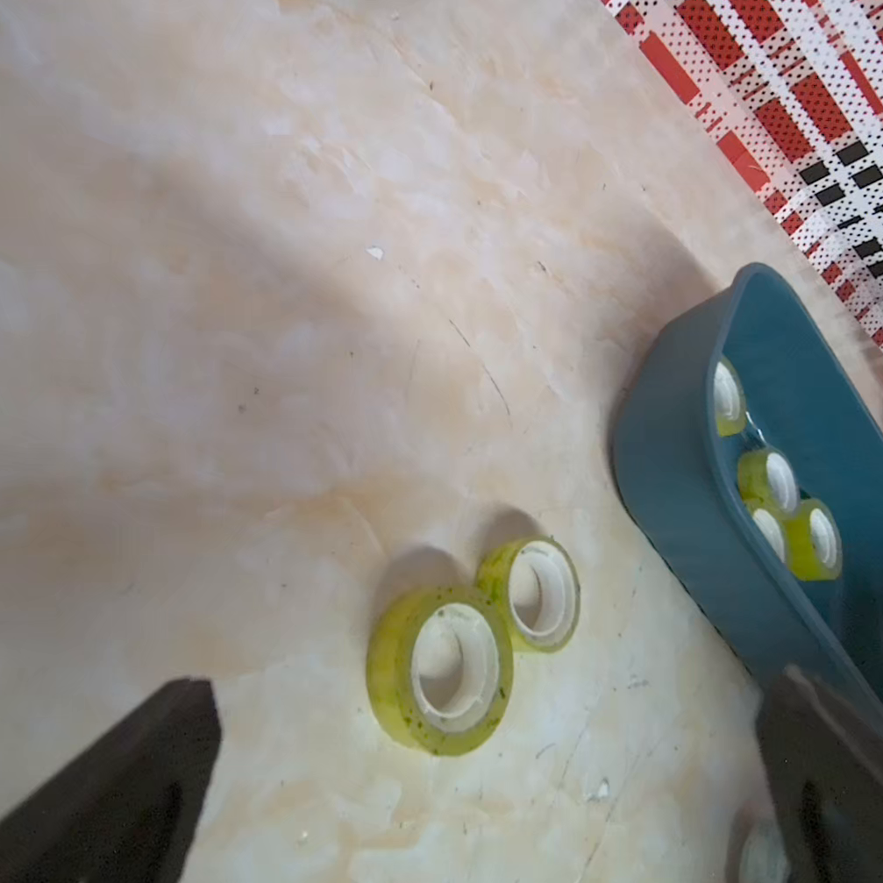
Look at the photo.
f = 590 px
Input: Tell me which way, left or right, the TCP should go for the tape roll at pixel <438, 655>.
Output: Left for the tape roll at pixel <438, 655>.
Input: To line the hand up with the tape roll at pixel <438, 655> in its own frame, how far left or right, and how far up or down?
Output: The gripper should go 15 millimetres left and 88 millimetres down.
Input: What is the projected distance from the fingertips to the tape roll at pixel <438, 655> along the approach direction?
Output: Estimated 81 millimetres.
